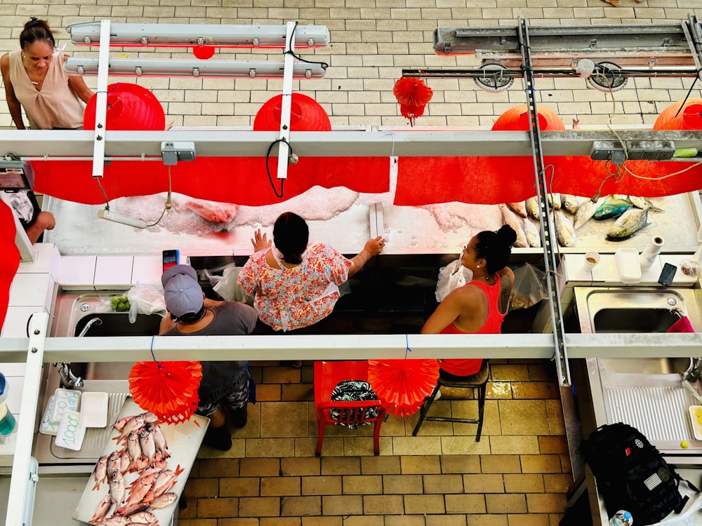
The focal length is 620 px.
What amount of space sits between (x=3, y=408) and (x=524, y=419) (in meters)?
3.58

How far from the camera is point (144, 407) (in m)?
3.00

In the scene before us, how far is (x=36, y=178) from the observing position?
3.70 m

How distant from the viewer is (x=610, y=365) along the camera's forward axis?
432 centimetres

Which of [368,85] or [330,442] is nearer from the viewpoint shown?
[330,442]

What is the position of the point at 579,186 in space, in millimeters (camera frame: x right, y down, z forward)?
(1443, -481, 3891)

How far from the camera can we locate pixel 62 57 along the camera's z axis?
441 cm

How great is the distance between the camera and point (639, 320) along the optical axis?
14.8ft

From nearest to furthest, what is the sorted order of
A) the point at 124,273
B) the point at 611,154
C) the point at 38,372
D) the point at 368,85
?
1. the point at 38,372
2. the point at 611,154
3. the point at 124,273
4. the point at 368,85

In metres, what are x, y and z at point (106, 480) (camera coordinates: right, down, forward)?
(-1.44, 1.28, 3.62)

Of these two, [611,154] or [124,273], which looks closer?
[611,154]

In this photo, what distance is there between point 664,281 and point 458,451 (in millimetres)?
1921

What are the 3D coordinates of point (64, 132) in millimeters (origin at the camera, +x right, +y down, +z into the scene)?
(-1338, -612, 2881)

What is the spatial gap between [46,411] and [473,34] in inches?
134

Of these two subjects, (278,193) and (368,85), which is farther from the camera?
(368,85)

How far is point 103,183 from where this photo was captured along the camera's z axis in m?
3.78

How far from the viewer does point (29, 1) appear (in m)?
6.77

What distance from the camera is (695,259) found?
436cm

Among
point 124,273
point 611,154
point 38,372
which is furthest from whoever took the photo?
point 124,273

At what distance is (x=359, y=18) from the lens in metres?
6.79

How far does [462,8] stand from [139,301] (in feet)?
16.2

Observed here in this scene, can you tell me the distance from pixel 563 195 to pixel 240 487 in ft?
10.6

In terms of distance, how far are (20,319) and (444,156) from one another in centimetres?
292
